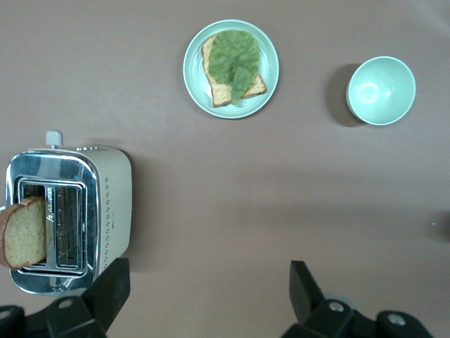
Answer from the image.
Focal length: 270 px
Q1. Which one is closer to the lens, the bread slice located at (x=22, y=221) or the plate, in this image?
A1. The bread slice.

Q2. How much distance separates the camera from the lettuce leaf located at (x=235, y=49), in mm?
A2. 556 mm.

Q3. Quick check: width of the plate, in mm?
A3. 200 mm.

